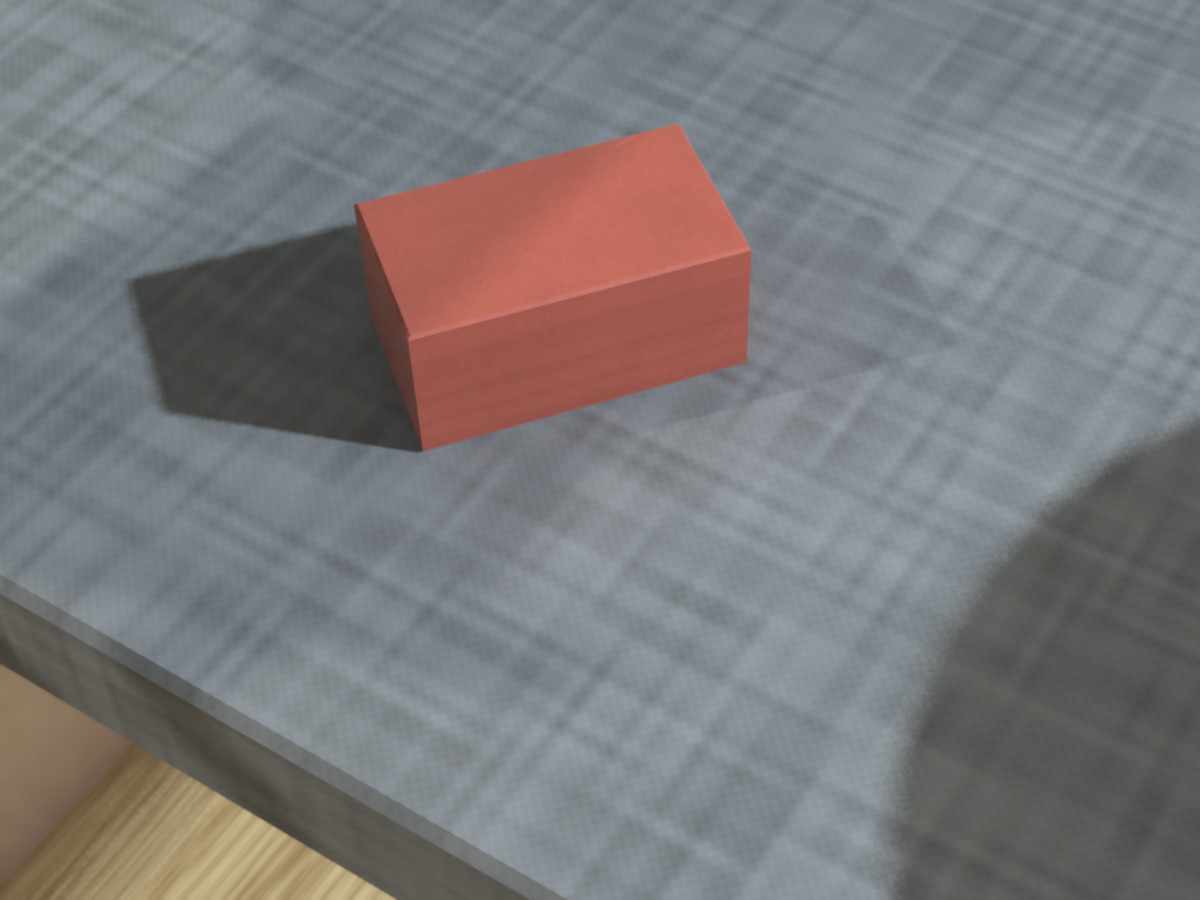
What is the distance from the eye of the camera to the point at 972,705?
0.309 meters

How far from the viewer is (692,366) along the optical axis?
35.1cm

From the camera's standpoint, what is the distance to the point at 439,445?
0.344m

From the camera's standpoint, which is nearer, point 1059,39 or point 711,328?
point 711,328

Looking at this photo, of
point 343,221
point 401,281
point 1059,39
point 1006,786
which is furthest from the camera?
point 1059,39

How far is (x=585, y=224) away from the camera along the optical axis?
33.9 centimetres

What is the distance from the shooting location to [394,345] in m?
0.342

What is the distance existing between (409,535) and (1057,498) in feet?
0.342

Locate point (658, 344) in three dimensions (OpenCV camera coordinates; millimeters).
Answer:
(10, -17, 344)

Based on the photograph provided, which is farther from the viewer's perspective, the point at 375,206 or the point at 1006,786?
the point at 375,206

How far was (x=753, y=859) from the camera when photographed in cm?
29.3

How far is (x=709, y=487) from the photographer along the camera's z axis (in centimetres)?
33.8

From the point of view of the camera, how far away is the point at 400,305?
12.91 inches

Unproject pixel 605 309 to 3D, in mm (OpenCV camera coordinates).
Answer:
(1, -23, 334)

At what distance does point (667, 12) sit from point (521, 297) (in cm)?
11.4

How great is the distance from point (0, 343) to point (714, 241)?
12.7 centimetres

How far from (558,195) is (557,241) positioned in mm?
11

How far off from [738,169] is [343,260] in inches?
2.97

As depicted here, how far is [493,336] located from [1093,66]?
0.147m

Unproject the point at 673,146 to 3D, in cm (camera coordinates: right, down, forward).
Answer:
(1.2, -5.1, 35.1)

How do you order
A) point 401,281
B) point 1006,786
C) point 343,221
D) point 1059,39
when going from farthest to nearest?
point 1059,39 > point 343,221 > point 401,281 > point 1006,786

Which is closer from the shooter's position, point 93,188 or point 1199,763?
point 1199,763

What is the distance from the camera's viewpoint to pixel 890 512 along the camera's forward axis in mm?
334
